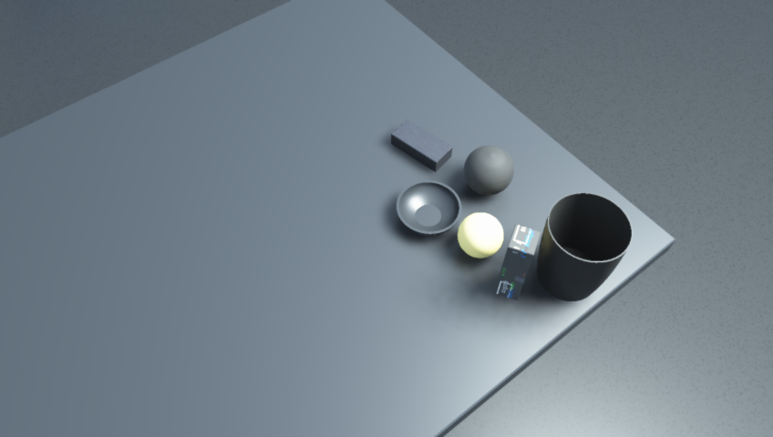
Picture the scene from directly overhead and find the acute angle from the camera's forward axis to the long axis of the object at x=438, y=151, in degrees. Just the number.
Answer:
51
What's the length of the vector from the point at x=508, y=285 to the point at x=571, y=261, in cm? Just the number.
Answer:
9.2
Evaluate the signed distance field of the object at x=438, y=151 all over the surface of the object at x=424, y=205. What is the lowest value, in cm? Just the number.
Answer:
3.2
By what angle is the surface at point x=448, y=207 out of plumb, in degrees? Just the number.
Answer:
57
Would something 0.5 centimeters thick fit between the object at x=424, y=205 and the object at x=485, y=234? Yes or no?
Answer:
yes
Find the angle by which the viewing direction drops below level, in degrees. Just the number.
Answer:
56
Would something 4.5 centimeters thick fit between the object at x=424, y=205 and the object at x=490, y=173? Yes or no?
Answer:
no
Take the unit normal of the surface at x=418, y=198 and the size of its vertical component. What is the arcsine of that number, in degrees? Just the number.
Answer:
60
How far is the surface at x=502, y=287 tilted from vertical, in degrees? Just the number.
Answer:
0
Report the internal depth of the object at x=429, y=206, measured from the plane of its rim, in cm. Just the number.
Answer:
2.1
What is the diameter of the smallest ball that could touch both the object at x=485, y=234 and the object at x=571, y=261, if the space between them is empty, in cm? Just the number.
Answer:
4.5
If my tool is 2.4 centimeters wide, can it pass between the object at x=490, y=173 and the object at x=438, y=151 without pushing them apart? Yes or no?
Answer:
yes
